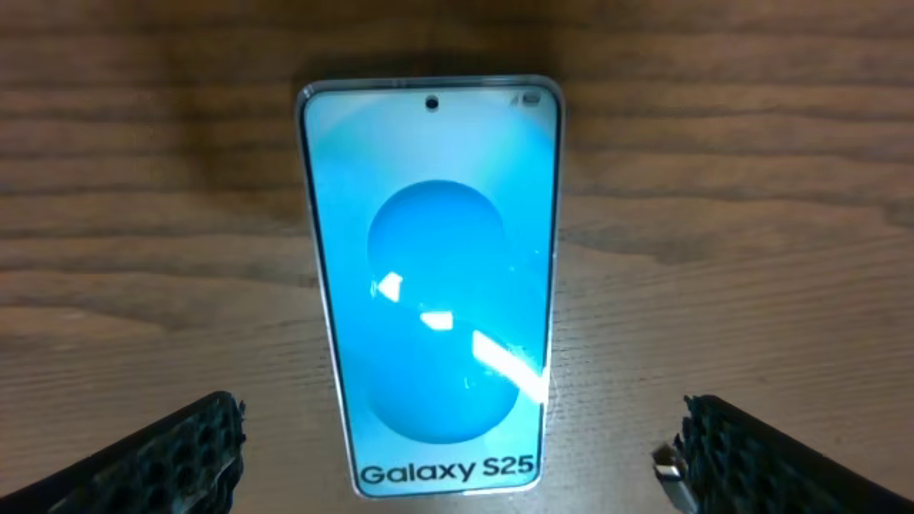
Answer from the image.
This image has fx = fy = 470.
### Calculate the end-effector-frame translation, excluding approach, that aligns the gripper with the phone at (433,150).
Left: 0.7 centimetres, up: 4.3 centimetres

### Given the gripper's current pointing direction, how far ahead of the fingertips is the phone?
Roughly 5.4 centimetres

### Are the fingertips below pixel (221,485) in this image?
No

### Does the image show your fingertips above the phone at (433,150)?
No

